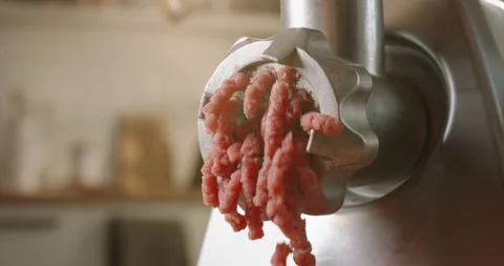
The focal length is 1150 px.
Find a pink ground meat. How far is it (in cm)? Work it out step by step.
Location: (320, 123)
Edges: (301, 119), (341, 128)
Size in the image = sqrt((341 - 301)^2 + (128 - 119)^2) = 41 px
Physical size ≈ 1.6 cm
Distance = focal length * physical size / size in the image = 1150 * 1.6 / 41 = 44.9 cm
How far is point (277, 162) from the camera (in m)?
0.454
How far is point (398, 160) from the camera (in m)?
0.506
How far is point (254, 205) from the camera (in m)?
0.468
